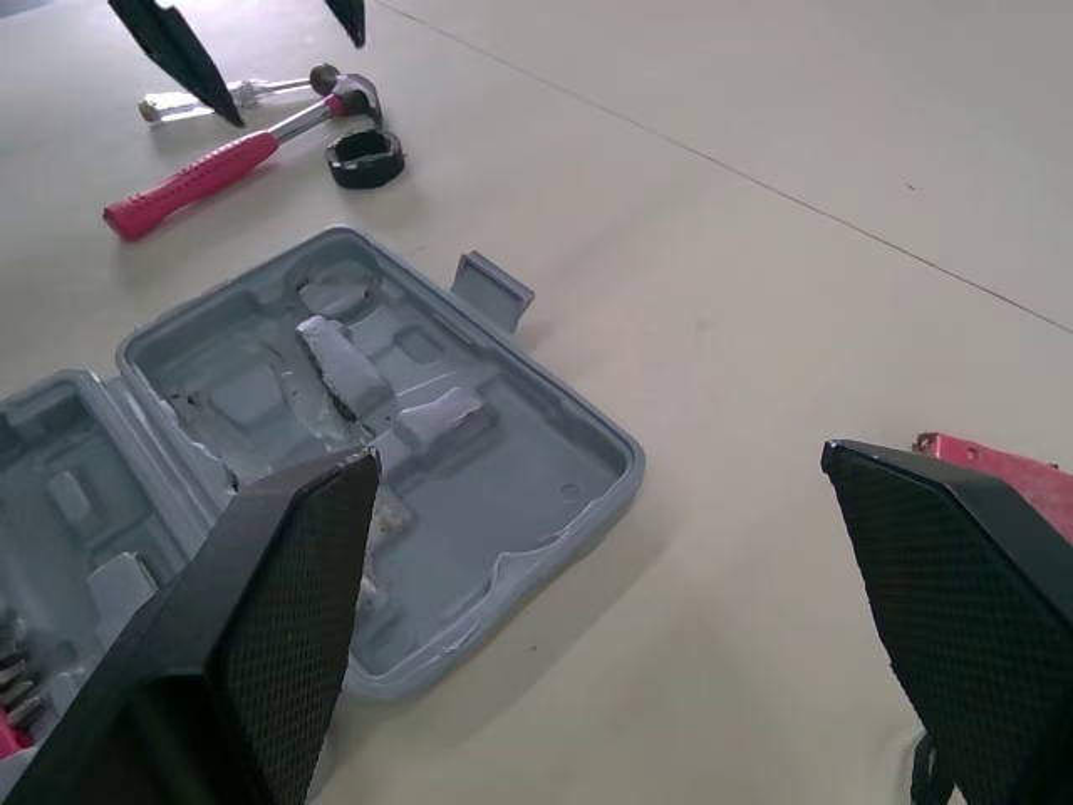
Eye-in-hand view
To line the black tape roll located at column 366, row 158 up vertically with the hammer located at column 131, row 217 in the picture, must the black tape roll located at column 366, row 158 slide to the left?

Yes

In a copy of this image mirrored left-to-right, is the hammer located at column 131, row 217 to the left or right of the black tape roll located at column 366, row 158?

Right

